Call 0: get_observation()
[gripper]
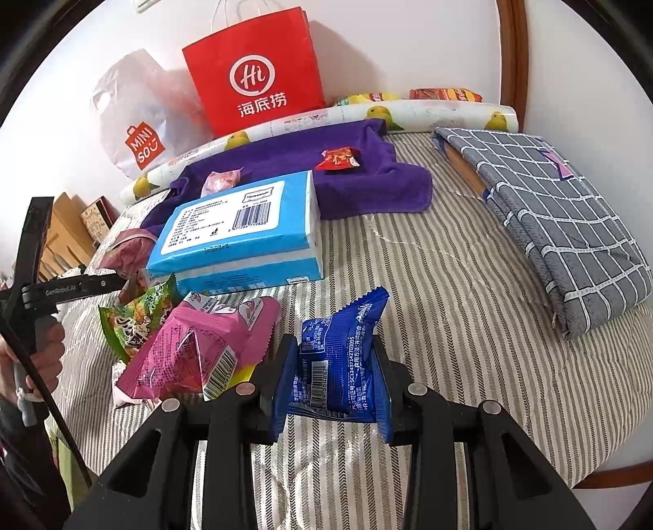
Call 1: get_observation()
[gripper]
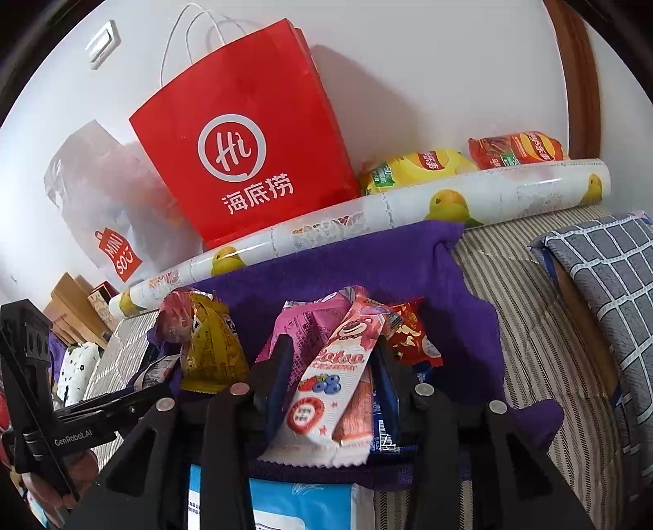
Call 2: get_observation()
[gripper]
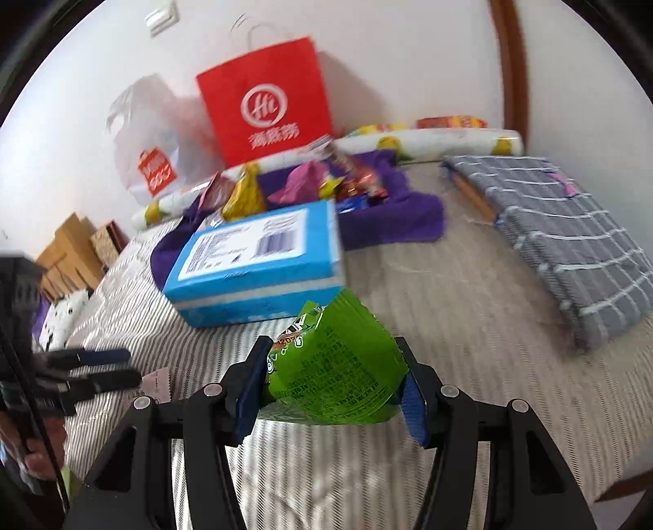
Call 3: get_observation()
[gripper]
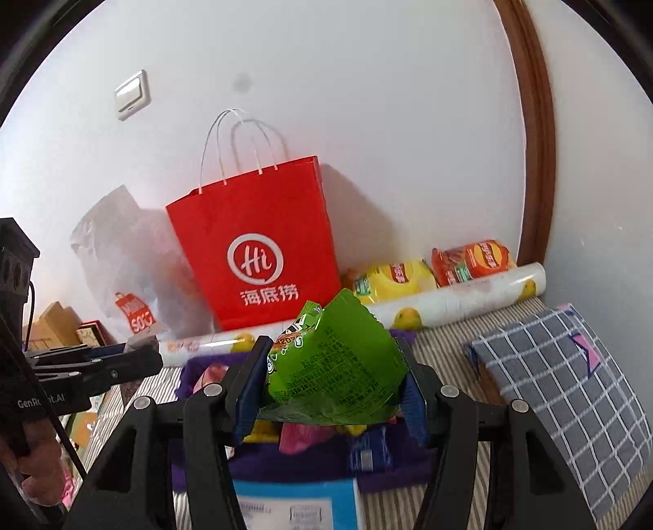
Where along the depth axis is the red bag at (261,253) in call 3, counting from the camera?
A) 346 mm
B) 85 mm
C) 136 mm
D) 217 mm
A) 346 mm
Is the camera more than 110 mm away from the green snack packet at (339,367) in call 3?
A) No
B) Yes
A) No
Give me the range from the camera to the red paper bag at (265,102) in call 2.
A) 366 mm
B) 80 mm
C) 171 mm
A) 366 mm
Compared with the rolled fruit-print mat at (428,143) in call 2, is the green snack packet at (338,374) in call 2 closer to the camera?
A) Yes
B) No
A) Yes
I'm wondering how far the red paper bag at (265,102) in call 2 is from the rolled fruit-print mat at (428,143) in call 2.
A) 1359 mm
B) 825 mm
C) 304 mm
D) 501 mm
C) 304 mm
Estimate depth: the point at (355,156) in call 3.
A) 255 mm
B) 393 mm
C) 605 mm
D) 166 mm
B) 393 mm
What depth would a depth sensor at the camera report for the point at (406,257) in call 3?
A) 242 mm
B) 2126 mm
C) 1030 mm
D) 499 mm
D) 499 mm
